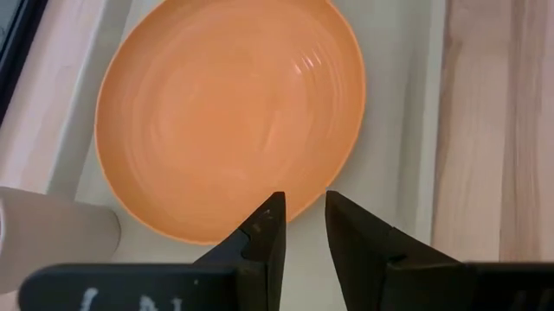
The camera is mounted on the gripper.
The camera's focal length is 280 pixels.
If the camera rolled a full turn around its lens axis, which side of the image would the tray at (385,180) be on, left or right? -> Right
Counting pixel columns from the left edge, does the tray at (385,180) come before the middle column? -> No
